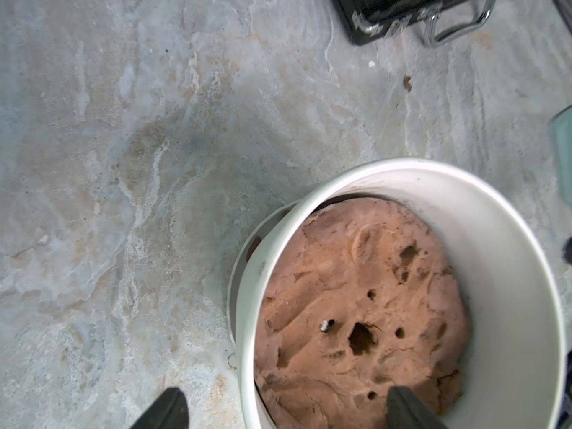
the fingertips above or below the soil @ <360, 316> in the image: Below.
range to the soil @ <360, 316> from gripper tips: 121 millimeters.
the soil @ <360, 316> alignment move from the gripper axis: 52 millimeters to the right; 52 millimeters down.
